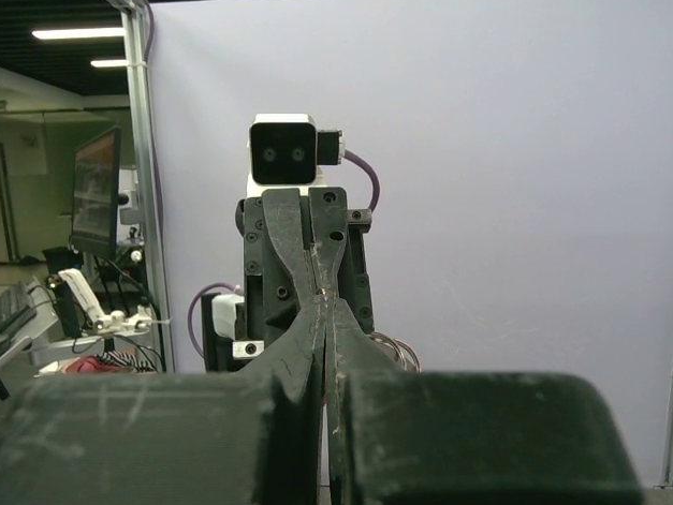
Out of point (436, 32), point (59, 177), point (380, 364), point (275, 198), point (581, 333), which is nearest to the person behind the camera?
point (380, 364)

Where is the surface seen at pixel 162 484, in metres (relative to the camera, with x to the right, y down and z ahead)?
(-0.012, 0.017, 0.030)

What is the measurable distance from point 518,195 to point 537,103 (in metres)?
0.167

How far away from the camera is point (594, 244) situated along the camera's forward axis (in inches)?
31.32

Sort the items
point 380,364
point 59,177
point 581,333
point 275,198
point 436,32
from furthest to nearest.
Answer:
point 59,177, point 581,333, point 436,32, point 275,198, point 380,364

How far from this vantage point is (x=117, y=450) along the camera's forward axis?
0.101 feet

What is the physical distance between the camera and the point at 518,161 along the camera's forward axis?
779 mm

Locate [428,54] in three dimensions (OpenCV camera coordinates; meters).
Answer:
(0.167, -0.358, 0.761)

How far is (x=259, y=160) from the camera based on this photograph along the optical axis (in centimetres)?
26.7

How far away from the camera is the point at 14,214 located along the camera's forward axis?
5061mm

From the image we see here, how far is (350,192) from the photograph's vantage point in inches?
31.43

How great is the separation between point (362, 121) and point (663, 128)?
1.777 ft

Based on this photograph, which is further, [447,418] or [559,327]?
[559,327]

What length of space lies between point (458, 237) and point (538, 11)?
42.0cm

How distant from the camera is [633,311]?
0.811m

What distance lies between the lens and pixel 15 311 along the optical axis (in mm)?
756

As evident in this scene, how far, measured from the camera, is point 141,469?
3.0 cm

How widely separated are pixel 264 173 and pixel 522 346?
0.737 meters

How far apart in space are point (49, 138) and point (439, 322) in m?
5.705

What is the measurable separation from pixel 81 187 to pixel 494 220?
2.706 ft

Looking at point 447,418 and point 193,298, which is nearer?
point 447,418

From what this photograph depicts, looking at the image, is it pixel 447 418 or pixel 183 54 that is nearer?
pixel 447 418

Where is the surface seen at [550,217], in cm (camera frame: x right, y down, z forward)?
(40.1, -6.7, 79.2)
